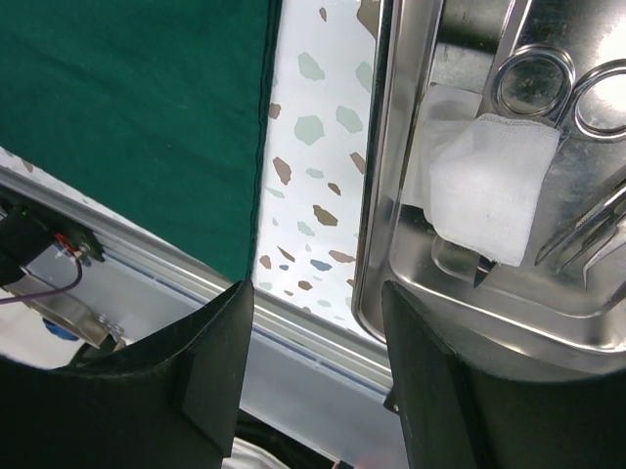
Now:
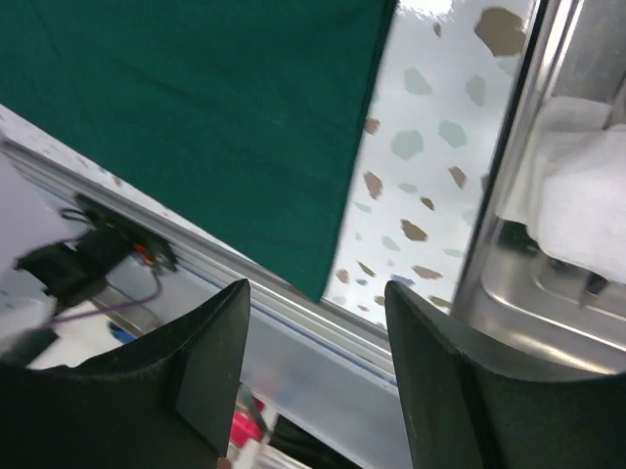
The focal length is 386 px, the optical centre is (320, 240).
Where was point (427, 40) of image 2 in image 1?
[315, 24]
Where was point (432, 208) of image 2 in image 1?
[339, 193]
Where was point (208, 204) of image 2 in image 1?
[126, 191]
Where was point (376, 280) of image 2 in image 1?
[296, 265]
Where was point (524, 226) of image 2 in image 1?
[421, 210]
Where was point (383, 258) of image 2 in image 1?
[301, 243]
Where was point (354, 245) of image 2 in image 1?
[272, 231]
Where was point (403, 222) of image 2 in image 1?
[314, 207]
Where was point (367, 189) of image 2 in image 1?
[277, 174]
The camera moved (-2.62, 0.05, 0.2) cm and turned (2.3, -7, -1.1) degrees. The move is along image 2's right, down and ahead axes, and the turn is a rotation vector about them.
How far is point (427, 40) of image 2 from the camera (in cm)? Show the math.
Match in image 1: (315, 24)
Lens distortion: small
Corrected for the turn = (315, 24) rotated by (-2.3, 7, 1.1) degrees = (366, 43)
Disparity in x = 366 - 427 = -61 px
Pixels from centre = 366 - 320 = 46 px
Depth = (focal length * move right - pixels from centre * move ahead) / disparity = (386 * (-2.62) - 46 * 0.2) / (-61) = (-1011.32 - 9.2) / (-61) = -1020.52 / (-61) = 16.7 cm
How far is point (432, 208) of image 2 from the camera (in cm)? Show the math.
Match in image 1: (339, 193)
Lens distortion: small
Corrected for the turn = (339, 193) rotated by (-2.3, 7, 1.1) degrees = (387, 209)
Disparity in x = 387 - 432 = -45 px
Pixels from centre = 387 - 320 = 67 px
Depth = (focal length * move right - pixels from centre * move ahead) / disparity = (386 * (-2.62) - 67 * 0.2) / (-45) = (-1011.32 - 13.4) / (-45) = -1024.72 / (-45) = 22.8 cm
